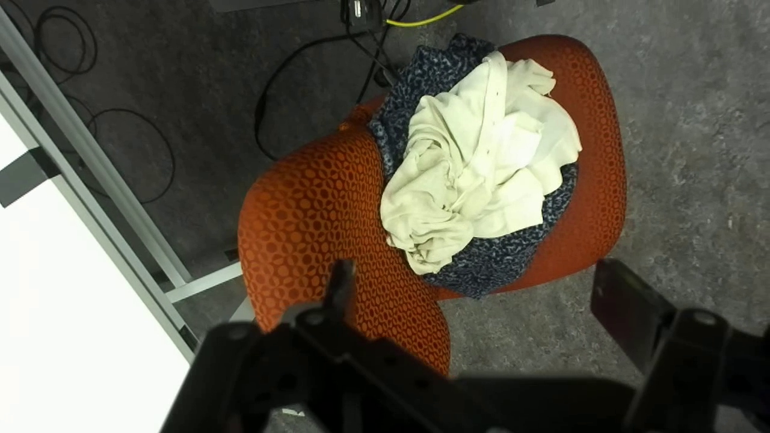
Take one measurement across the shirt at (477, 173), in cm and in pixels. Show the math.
Real span: about 27.7 cm
Edges: (439, 93), (506, 235)
Span in the image = sqrt((506 - 439)^2 + (235 - 93)^2) = 157 px
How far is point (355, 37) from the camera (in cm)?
130.3
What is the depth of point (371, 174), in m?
0.652
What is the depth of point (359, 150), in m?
0.627
